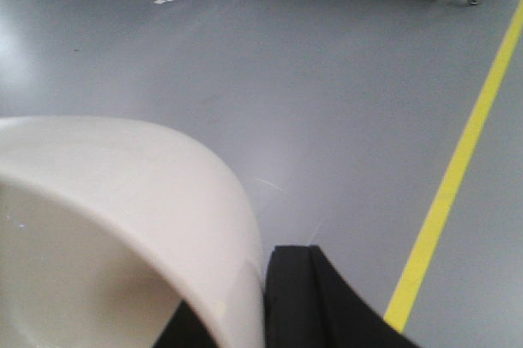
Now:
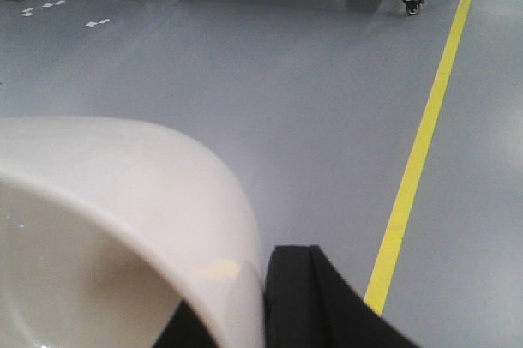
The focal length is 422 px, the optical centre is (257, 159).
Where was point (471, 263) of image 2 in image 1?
[519, 236]
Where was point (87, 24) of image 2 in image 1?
[155, 1]
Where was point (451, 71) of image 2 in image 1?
[510, 60]
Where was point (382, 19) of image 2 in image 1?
[442, 8]
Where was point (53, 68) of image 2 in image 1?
[124, 39]
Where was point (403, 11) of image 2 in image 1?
[464, 1]
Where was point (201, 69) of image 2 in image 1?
[262, 46]
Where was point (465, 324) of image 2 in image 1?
[509, 288]
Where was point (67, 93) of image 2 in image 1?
[137, 62]
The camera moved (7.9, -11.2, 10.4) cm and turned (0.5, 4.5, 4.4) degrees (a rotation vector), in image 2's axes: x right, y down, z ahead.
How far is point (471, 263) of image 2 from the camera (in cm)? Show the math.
Same point in image 1: (519, 236)
Lens distortion: small
With the camera's turn undone = (519, 236) rotated by (-0.5, -4.5, -4.4) degrees = (480, 218)
Shift in y = 218 - 263 = -45 px
Pixels from centre = 218 - 159 = 59 px
Depth = (focal length * move down - pixels from centre * move ahead) / shift = (422 * (-11.2) - 59 * 10.4) / (-45) = (-4726.4 - 613.6) / (-45) = -5340 / (-45) = 118.7 cm
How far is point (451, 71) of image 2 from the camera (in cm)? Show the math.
Same point in image 1: (510, 60)
Lens distortion: small
With the camera's turn undone = (510, 60) rotated by (-0.5, -4.5, -4.4) degrees = (459, 51)
Shift in y = 51 - 71 = -20 px
Pixels from centre = 51 - 159 = -108 px
Depth = (focal length * move down - pixels from centre * move ahead) / shift = (422 * (-11.2) - (-108) * 10.4) / (-20) = (-4726.4 - (-1123.2)) / (-20) = -3603.2 / (-20) = 180.2 cm
